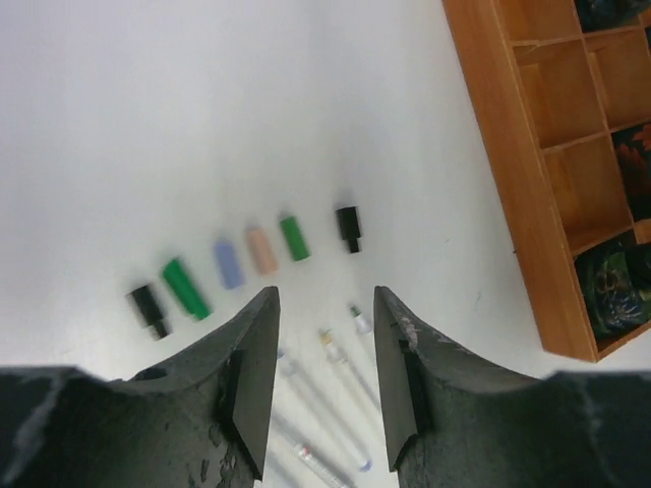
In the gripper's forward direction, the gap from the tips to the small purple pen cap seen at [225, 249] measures 0.08 m.
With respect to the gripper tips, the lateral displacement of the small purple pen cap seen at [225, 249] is 0.07 m left.
